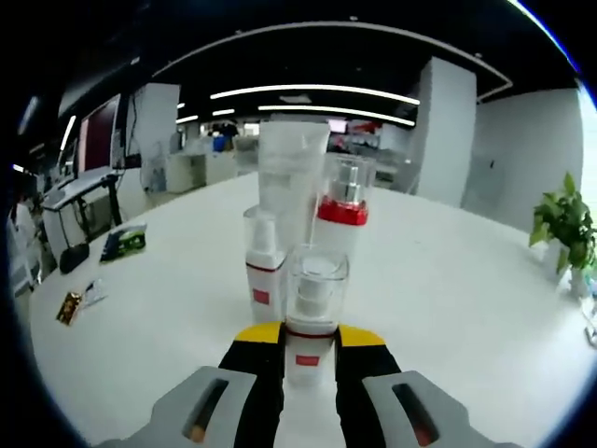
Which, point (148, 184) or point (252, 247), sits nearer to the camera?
point (252, 247)

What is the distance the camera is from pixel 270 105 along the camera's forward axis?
4171mm

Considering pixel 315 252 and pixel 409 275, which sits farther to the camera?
pixel 409 275

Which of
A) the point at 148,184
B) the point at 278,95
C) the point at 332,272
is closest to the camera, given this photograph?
the point at 332,272

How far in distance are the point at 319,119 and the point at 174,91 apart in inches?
141.92

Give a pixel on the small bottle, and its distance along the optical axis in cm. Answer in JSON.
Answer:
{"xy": [310, 317], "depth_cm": 8.8}

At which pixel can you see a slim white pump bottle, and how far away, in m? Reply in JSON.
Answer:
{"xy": [262, 271], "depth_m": 0.144}

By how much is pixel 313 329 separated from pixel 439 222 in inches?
25.22

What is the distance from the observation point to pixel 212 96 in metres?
3.636

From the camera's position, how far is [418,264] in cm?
32.0

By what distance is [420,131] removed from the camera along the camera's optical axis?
86.70 inches

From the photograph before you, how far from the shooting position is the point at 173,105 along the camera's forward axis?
275.7 cm

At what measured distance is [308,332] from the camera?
9.1 centimetres

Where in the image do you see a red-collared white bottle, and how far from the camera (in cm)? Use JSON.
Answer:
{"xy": [340, 224], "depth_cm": 14.0}

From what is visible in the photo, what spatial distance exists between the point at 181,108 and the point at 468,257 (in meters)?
5.578

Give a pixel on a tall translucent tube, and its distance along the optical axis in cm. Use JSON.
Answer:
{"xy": [291, 177], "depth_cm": 14.2}

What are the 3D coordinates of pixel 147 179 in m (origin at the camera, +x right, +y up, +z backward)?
(-3.263, 1.083, -2.825)

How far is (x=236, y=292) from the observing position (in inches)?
8.90

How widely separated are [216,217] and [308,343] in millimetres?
410

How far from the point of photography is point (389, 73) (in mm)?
2794

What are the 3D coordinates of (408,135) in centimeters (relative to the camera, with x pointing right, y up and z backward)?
(251.0, 254.9, -424.0)

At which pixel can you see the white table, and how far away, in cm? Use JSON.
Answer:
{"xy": [448, 280], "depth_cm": 28.0}
